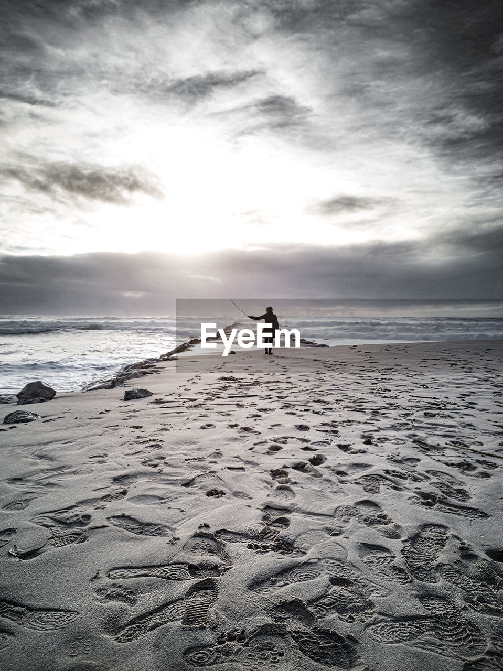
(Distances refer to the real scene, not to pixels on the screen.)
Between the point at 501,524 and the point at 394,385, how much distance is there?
541cm

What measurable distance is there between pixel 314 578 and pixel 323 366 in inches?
372

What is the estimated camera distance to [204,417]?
521cm

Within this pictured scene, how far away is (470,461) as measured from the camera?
3504 millimetres

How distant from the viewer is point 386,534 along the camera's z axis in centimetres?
238

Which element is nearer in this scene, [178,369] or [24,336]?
[178,369]

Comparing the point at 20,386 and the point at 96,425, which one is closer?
the point at 96,425

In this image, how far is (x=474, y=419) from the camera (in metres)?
4.90

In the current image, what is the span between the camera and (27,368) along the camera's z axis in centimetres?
1255

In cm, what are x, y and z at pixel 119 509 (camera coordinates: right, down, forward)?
(-105, 139, 267)

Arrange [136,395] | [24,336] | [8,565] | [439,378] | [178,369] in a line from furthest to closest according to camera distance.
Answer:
[24,336] → [178,369] → [439,378] → [136,395] → [8,565]

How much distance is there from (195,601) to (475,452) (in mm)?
3391

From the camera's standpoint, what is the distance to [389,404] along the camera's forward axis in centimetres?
580

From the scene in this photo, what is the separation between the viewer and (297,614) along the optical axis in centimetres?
176

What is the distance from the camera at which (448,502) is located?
2.75 metres

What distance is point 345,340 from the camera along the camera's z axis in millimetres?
25016

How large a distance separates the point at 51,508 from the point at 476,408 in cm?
600

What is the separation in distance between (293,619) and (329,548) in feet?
1.96

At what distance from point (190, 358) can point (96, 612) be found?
39.7 feet

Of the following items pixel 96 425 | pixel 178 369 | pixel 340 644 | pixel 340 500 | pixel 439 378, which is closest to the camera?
pixel 340 644

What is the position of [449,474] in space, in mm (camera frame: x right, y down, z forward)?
(1896, 1335, 3215)

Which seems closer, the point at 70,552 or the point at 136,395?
the point at 70,552

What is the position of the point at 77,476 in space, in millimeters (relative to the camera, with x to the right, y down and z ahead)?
(-1678, 1366, 3240)
